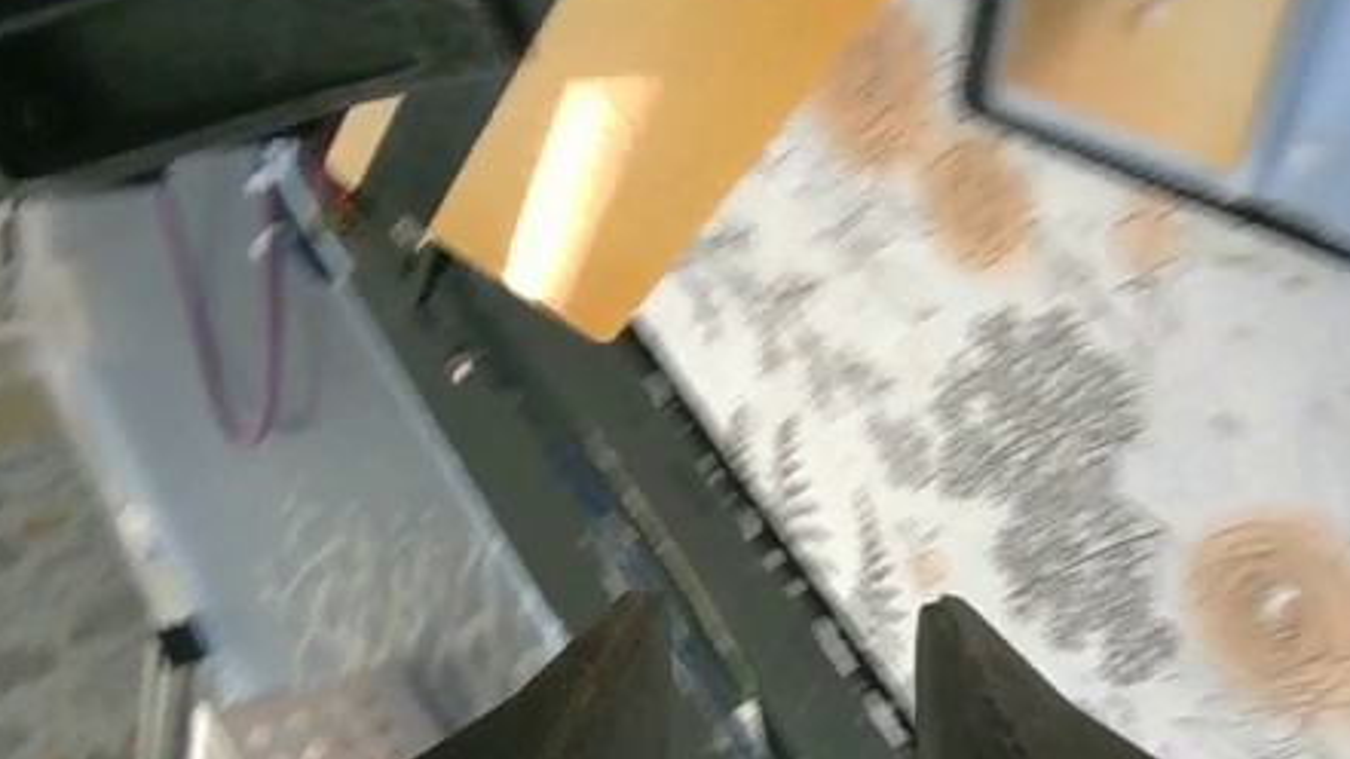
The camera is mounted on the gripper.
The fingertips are 13 cm off the tabletop.
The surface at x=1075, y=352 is 0 cm above the tabletop.
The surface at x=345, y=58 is 14 cm above the tabletop.
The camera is 23 cm above the tabletop.
